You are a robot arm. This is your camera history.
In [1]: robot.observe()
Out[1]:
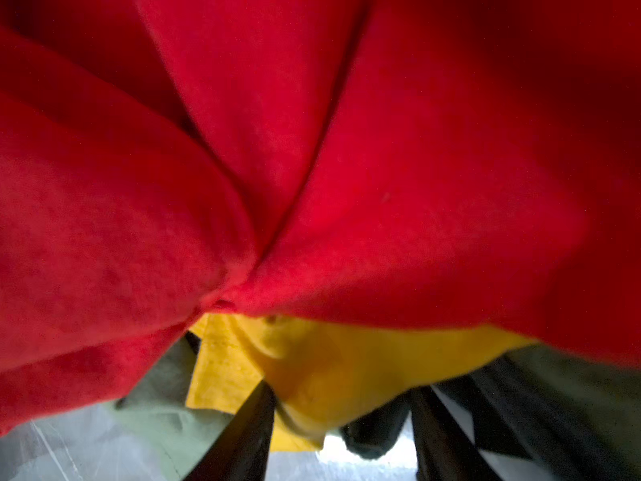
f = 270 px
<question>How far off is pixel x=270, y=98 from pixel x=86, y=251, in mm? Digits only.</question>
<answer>47</answer>
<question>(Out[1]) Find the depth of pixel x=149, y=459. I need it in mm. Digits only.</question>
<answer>189</answer>
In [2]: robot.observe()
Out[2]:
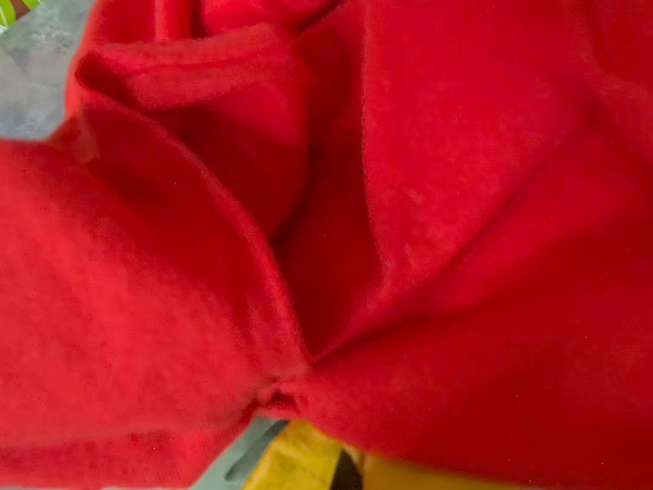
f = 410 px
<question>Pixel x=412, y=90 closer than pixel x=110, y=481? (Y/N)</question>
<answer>Y</answer>
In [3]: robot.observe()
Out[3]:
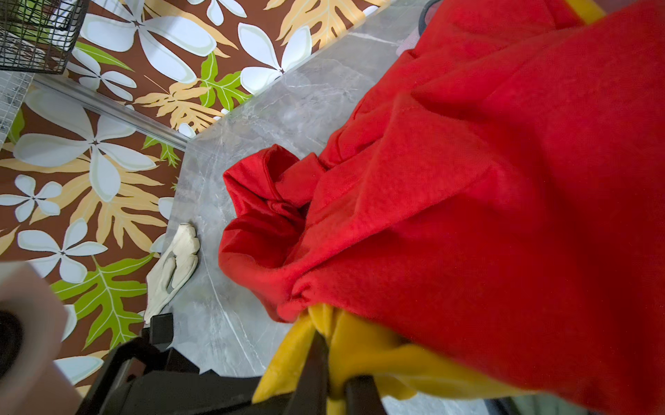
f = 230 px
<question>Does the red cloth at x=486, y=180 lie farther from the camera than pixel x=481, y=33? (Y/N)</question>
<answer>N</answer>
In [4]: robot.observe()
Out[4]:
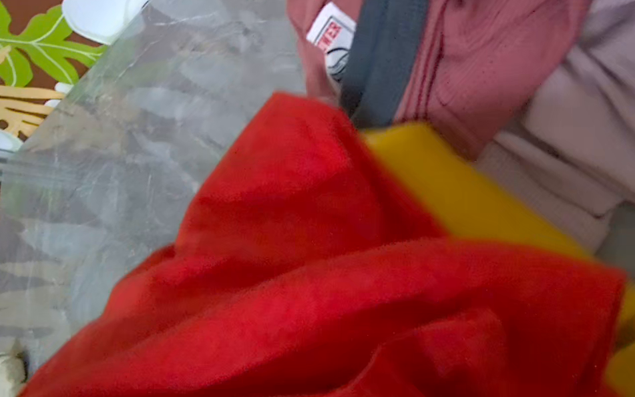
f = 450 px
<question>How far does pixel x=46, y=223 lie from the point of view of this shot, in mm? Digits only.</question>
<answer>623</answer>
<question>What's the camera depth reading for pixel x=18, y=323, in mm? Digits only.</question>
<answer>643</answer>
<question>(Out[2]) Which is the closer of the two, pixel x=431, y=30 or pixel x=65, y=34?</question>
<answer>pixel x=431, y=30</answer>
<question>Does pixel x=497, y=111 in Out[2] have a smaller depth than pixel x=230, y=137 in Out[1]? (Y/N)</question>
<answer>N</answer>
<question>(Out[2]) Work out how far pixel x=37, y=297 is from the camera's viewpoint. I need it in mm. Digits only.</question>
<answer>87</answer>
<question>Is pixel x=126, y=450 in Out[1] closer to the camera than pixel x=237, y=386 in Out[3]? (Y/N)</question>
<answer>N</answer>
